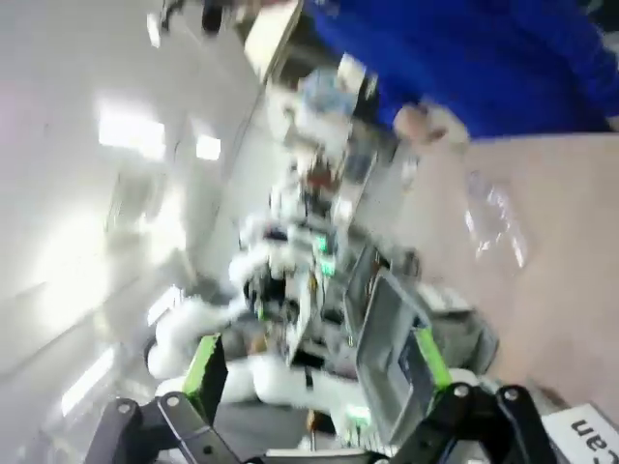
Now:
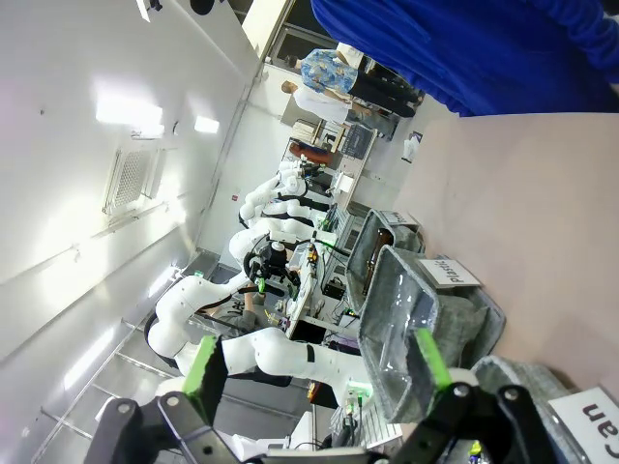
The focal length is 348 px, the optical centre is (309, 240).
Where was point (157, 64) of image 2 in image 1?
[159, 87]
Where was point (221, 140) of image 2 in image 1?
[222, 164]
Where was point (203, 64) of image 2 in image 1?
[205, 88]
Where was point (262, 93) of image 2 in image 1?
[264, 116]
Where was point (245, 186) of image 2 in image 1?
[245, 210]
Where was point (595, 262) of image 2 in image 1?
[584, 284]
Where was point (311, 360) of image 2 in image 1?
[310, 388]
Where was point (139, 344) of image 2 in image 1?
[138, 369]
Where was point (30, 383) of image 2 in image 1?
[28, 400]
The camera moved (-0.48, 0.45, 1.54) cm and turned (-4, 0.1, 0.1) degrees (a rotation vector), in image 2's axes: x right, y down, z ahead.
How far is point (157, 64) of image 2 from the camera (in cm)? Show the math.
Match in image 1: (159, 87)
Lens distortion: too large to triangulate
Depth by eye ≈ 248.1 cm
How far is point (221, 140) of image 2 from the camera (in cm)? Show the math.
Match in image 1: (222, 164)
Lens distortion: small
With the camera's turn undone = (222, 164) rotated by (4, -0.1, -0.1) degrees = (220, 138)
Parallax in y = 138 − 140 = -2 px, too small to triangulate
Depth by eye ≈ 501.9 cm
